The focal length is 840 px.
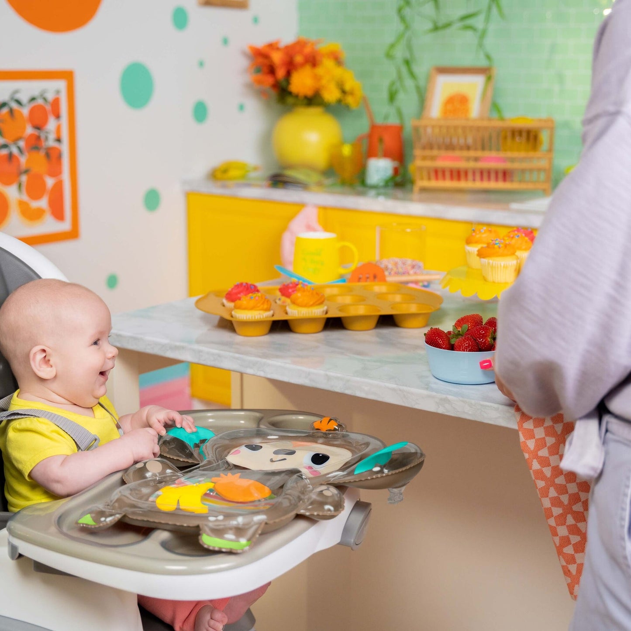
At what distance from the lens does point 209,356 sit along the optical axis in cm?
143

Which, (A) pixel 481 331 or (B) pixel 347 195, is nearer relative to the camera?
(A) pixel 481 331

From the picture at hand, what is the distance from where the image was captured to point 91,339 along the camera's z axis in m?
1.21

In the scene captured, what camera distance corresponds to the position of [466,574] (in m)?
1.59

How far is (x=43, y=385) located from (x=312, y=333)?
534 millimetres

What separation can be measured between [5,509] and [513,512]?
86cm

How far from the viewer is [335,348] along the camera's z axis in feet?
4.83

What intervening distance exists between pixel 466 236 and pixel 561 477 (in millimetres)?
1725

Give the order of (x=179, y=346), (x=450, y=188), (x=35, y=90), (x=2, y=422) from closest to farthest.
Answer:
(x=2, y=422), (x=179, y=346), (x=35, y=90), (x=450, y=188)

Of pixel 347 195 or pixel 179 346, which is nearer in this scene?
pixel 179 346

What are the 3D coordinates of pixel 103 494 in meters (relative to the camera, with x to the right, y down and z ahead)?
(-0.26, 0.22, 1.01)

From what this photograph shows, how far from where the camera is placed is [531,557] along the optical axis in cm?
151

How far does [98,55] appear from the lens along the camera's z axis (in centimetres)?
281

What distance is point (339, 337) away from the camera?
1545 mm

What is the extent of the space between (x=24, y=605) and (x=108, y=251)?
2110 millimetres

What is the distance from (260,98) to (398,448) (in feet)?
9.09

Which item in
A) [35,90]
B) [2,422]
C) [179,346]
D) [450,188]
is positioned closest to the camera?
[2,422]

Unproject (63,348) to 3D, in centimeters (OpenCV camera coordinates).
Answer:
(-36, 5, 120)

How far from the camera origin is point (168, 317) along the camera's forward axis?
1655mm

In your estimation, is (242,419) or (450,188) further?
(450,188)

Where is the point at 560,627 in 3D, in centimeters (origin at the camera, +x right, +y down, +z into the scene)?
(44, 56, 151)

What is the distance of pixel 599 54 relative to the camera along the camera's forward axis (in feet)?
2.73

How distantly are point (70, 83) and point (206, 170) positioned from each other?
2.47 feet
